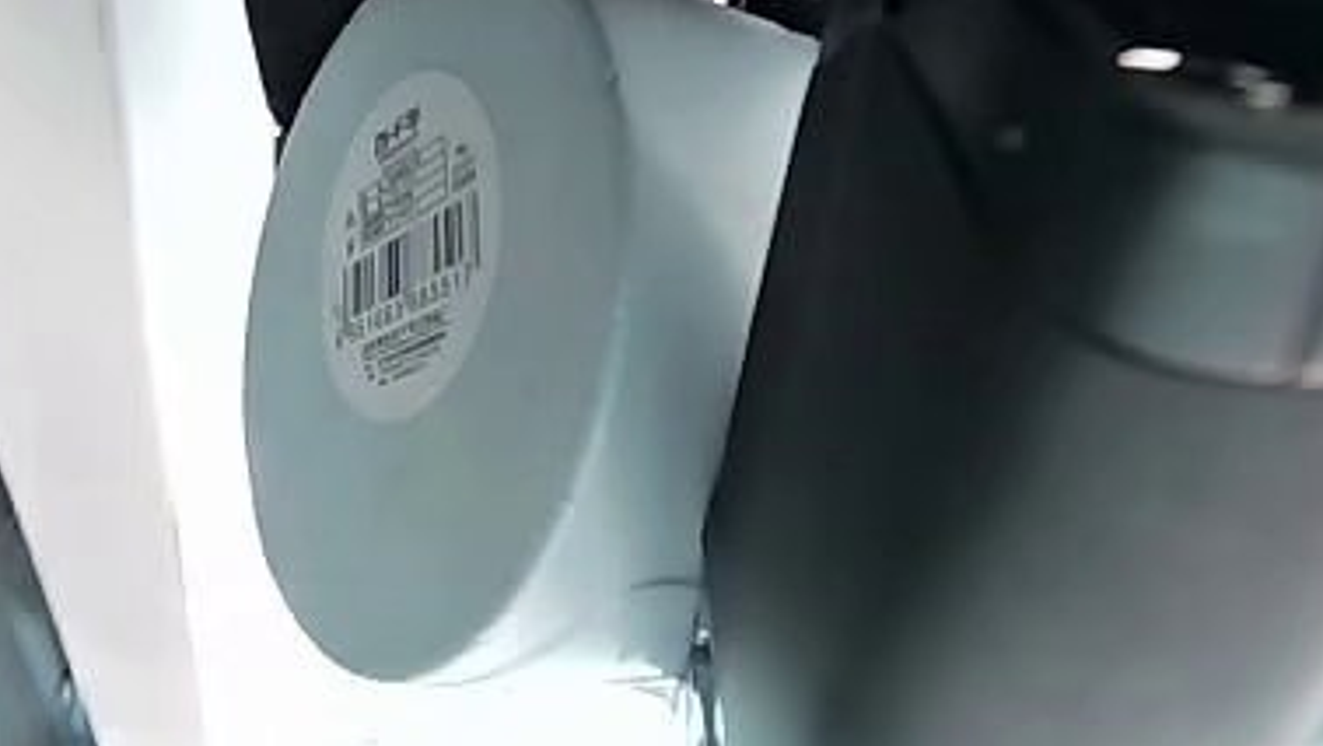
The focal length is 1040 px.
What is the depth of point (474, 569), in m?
0.08
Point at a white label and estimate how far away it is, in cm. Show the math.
Position in the image: (414, 229)
Opposite edges: (411, 78), (411, 415)
Apparent size = 415 - 78 = 337 px
True size ≈ 3.1 cm
Depth = focal length · true size / apparent size = 1040 · 3.1 / 337 = 9.6 cm
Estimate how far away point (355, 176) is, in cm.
10.2
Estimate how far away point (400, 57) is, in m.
0.10
